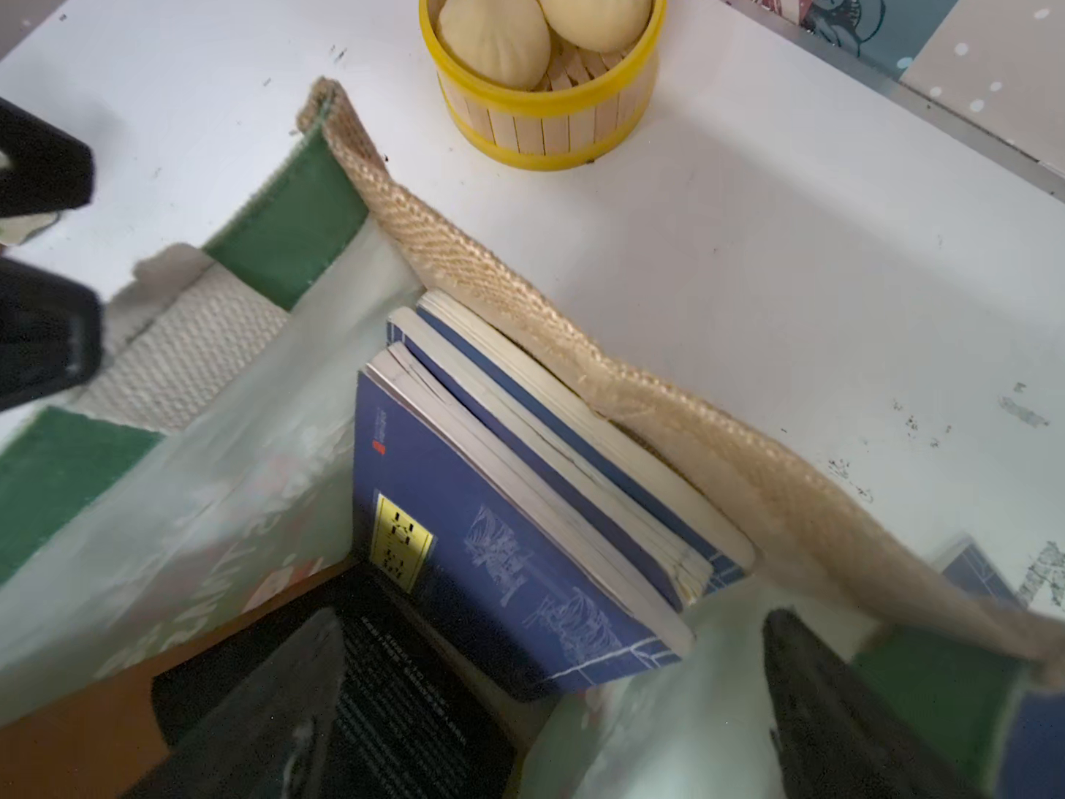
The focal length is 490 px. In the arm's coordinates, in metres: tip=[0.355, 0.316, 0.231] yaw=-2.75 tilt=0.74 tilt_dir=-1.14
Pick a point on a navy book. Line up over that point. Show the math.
Navy book: pixel (511, 599)
Where the gripper would land: (563, 583)
Gap right in the image ≈ -0.022 m
Gap up in the image ≈ -0.012 m
Image right, in the arm's axes = (cos(yaw), sin(yaw)) = (cos(-2.75), sin(-2.75)) = (-0.924, -0.382)
Image up, in the arm's axes = (-sin(yaw), cos(yaw)) = (0.382, -0.924)
Move = gap right × image right + gap up × image up = -0.022 × (-0.924, -0.382) + (-0.012) × (0.382, -0.924) = (0.016, 0.019) m
New position = tip + move = (0.355, 0.316) + (0.016, 0.019) = (0.371, 0.335) m
Distance to move = √(0.016² + 0.019²) = 0.025 m
Lined up already (within 0.02 m)? 0.025 ≥ 0.02, so no
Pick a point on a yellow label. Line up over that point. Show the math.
Yellow label: pixel (399, 535)
Where the gripper would land: (563, 583)
Gap right in the image ≈ -0.080 m
Gap up in the image ≈ 0.009 m
Image right, in the arm's axes = (cos(yaw), sin(yaw)) = (cos(-2.75), sin(-2.75)) = (-0.924, -0.382)
Image up, in the arm's axes = (-sin(yaw), cos(yaw)) = (0.382, -0.924)
Move = gap right × image right + gap up × image up = -0.080 × (-0.924, -0.382) + 0.009 × (0.382, -0.924) = (0.077, 0.022) m
New position = tip + move = (0.355, 0.316) + (0.077, 0.022) = (0.432, 0.338) m
Distance to move = √(0.077² + 0.022²) = 0.080 m
Lined up already (within 0.02 m)? 0.080 ≥ 0.02, so no
